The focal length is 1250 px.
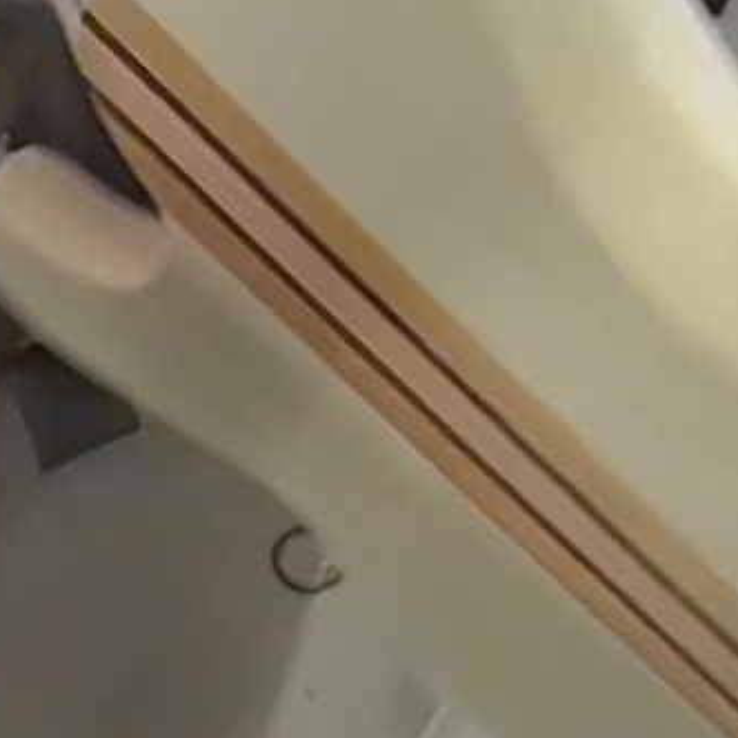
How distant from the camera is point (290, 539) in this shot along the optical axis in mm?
1551

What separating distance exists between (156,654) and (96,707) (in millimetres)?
101

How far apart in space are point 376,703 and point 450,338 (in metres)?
1.192

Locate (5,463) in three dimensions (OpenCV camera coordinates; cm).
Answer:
(-47.2, 12.3, 161.7)

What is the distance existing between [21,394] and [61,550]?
0.210 meters

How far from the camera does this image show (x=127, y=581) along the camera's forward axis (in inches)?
62.18

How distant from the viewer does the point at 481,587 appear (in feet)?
4.838

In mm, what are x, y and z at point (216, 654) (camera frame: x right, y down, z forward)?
(-191, 358, 1535)

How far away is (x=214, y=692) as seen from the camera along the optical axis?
152.0cm

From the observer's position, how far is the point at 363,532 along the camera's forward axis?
60.03 inches

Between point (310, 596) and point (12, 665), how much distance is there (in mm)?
400

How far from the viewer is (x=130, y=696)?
1.543m

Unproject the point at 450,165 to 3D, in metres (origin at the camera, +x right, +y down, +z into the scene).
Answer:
(0.018, -0.045, 0.287)

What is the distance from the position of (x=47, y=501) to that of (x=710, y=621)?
136.1cm

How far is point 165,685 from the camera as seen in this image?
1538mm

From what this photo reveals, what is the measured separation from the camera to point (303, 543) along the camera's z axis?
154.5 centimetres

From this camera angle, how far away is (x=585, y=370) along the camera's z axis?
31.8 centimetres

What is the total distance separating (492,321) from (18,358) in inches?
56.93
